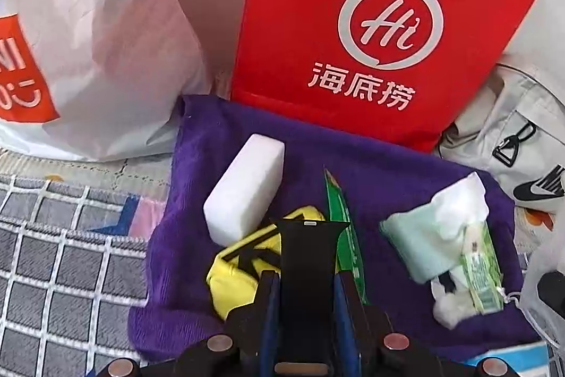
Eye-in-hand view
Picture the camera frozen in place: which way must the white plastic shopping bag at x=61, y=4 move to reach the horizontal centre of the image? right
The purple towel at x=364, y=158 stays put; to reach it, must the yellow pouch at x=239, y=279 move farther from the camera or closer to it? farther
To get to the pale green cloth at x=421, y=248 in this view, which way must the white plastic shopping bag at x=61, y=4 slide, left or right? right
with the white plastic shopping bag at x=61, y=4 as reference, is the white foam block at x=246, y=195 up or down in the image down
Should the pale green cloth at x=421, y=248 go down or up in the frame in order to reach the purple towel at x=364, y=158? up
